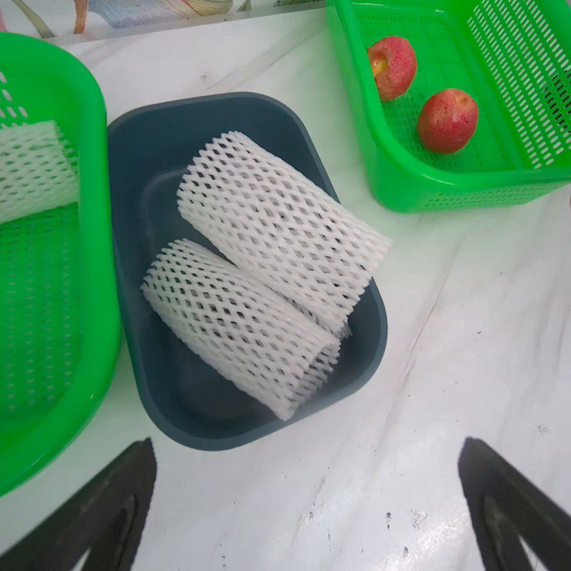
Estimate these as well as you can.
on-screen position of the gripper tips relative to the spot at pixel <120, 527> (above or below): above
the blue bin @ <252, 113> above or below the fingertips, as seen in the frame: above
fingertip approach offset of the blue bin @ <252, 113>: 245 mm
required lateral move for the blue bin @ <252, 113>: left
